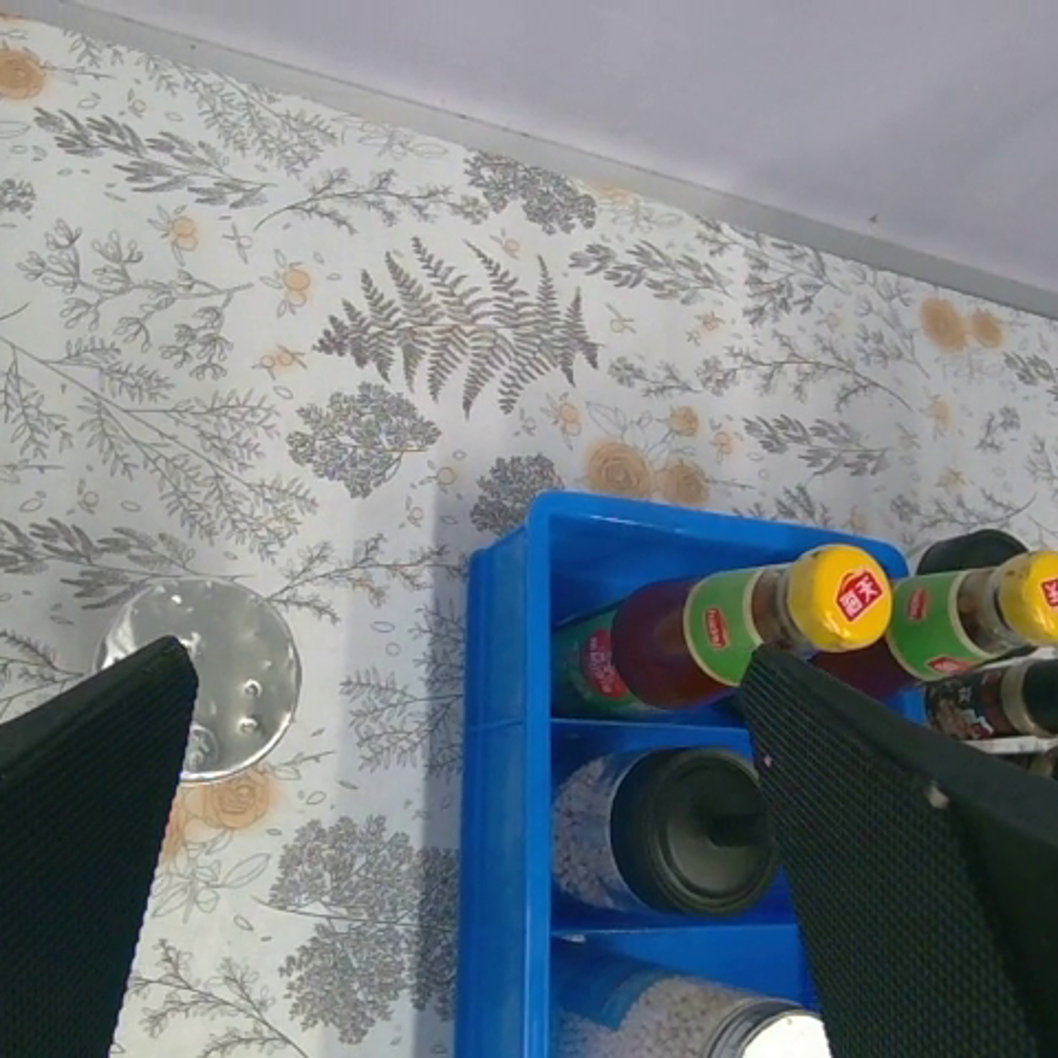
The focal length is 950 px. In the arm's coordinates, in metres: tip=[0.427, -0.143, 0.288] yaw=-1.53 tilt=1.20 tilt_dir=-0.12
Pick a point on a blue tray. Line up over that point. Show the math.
Blue tray: pixel (600, 545)
Spot straight below the gripper: (297, 734)
Offset right in the image: about 0.149 m
Offset up in the image: about 0.098 m
Image right, in the arm's axes = (cos(yaw), sin(yaw)) = (cos(-1.53), sin(-1.53)) = (0.041, -0.999)
Image up, in the arm's axes = (-sin(yaw), cos(yaw)) = (0.999, 0.041)
Move = offset right * image right + offset up * image up = 0.149 * (0.041, -0.999) + 0.098 * (0.999, 0.041) = (0.104, -0.145) m
Goal = tip + move = (0.427, -0.143) + (0.104, -0.145) = (0.531, -0.288) m
Length of the move = sqrt(0.104^2 + (-0.145)^2) = 0.178 m
Lined up before the move (within 0.02 m)? 0.178 >= 0.02, so no
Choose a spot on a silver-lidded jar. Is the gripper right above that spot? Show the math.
Silver-lidded jar: pixel (203, 611)
Spot straight below the gripper: (297, 734)
Offset right in the image: about -0.029 m
Offset up in the image: about 0.032 m
Image right, in the arm's axes = (cos(yaw), sin(yaw)) = (cos(-1.53), sin(-1.53)) = (0.041, -0.999)
Image up, in the arm's axes = (-sin(yaw), cos(yaw)) = (0.999, 0.041)
Move = offset right * image right + offset up * image up = -0.029 * (0.041, -0.999) + 0.032 * (0.999, 0.041) = (0.031, 0.030) m
Goal = tip + move = (0.427, -0.143) + (0.031, 0.030) = (0.458, -0.113) m
Length of the move = sqrt(0.031^2 + 0.030^2) = 0.043 m
Lined up (within 0.02 m)? 0.043 >= 0.02, so no
